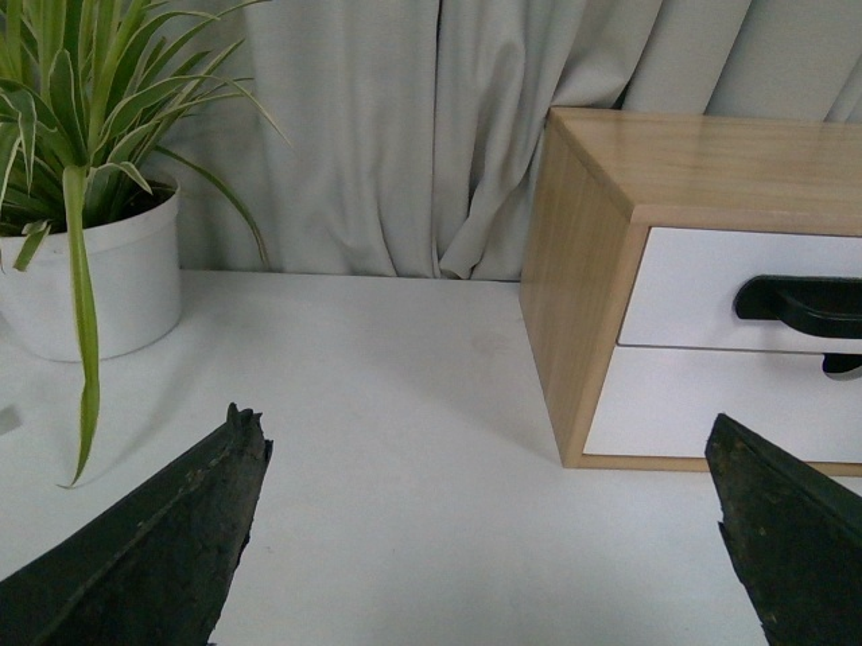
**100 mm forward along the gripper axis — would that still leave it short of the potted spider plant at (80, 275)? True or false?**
True.

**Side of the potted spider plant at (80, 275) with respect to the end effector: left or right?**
left

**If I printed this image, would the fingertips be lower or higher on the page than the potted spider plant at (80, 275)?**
Lower.

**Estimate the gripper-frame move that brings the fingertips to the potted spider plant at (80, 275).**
Left by 246 mm, down by 80 mm, forward by 251 mm.

